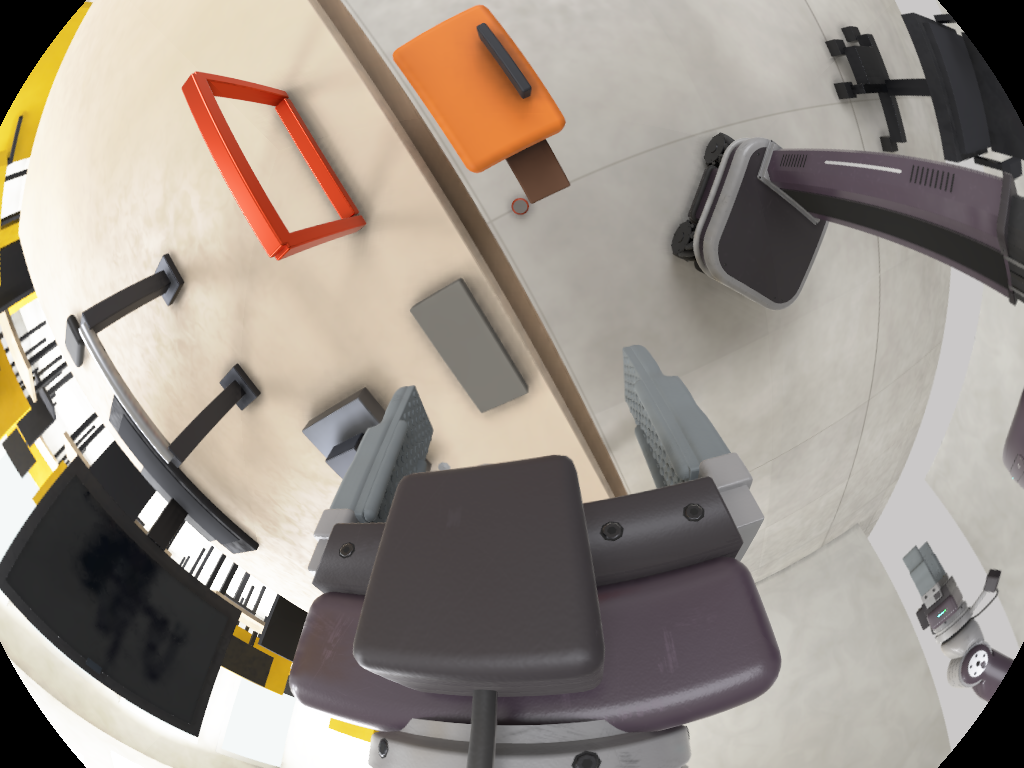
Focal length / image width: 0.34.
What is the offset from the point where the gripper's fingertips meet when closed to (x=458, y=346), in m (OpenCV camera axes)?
(-0.058, -0.041, 0.184)

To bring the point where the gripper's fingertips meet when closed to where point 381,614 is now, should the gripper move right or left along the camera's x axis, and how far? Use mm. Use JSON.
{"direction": "left", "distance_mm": 21}

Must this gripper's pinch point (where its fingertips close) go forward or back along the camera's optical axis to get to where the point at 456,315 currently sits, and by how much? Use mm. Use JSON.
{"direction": "forward", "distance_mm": 167}

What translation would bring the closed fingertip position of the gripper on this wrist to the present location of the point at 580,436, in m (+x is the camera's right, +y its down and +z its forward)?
(0.085, 0.065, 0.285)

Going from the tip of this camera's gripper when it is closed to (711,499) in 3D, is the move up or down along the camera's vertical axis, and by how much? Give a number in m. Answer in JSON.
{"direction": "down", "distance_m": 0.021}

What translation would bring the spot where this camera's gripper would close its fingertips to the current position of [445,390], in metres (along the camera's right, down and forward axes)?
(-0.080, 0.004, 0.228)

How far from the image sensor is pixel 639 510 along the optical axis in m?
0.065

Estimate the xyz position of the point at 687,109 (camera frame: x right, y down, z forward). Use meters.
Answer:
(0.536, -0.838, 0.722)

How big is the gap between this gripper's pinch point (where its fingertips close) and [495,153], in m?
0.196

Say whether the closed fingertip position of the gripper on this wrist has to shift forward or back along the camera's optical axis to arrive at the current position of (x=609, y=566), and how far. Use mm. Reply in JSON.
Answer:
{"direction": "back", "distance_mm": 102}

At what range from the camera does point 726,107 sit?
2.278 feet

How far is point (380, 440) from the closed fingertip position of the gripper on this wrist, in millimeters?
67

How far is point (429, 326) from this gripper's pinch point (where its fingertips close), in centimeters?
20.2

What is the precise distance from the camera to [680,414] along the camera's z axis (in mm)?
100

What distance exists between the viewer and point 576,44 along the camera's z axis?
0.643 meters

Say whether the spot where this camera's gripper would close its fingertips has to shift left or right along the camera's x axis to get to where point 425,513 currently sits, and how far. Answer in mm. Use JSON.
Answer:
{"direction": "left", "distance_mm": 18}

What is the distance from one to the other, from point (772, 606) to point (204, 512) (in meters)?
3.907

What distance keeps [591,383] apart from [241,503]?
3.738 feet

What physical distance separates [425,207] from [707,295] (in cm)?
108.4

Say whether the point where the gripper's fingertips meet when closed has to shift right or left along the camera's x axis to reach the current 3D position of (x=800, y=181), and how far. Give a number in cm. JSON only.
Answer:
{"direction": "right", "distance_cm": 65.3}
